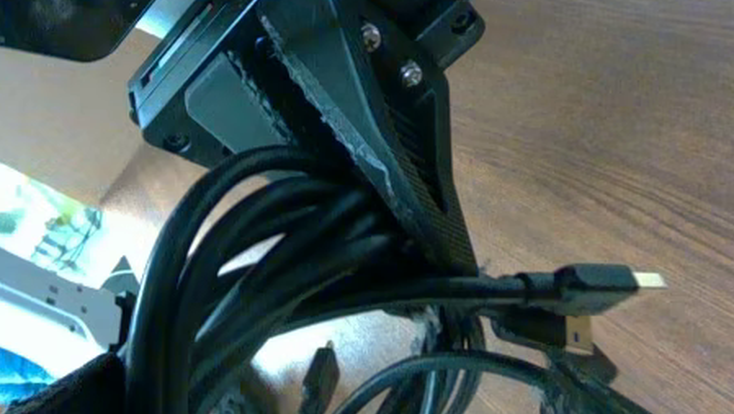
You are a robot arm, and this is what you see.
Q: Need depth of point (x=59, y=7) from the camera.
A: I'd say 108 millimeters.
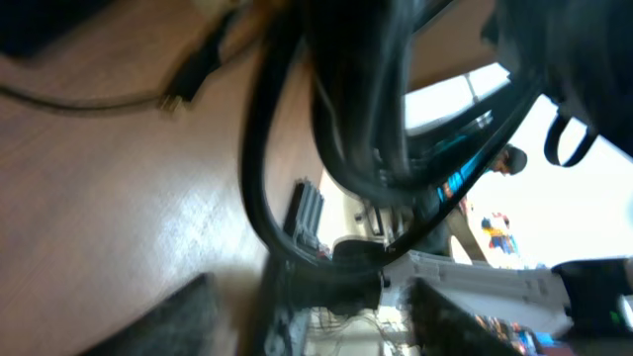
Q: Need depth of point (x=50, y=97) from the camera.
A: I'd say 298 millimeters.
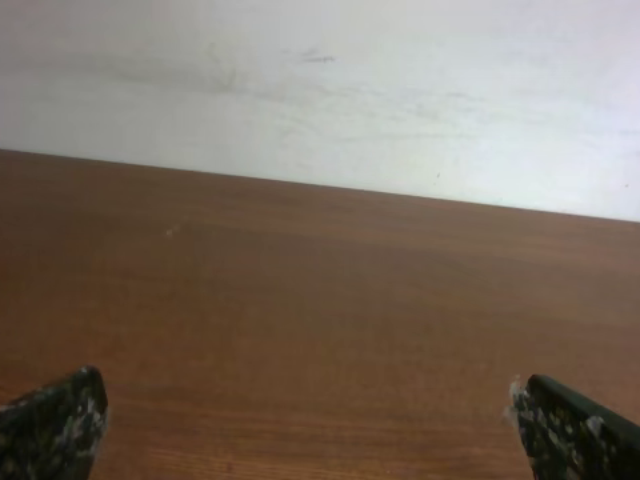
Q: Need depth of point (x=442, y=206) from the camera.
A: I'd say 605 millimeters.
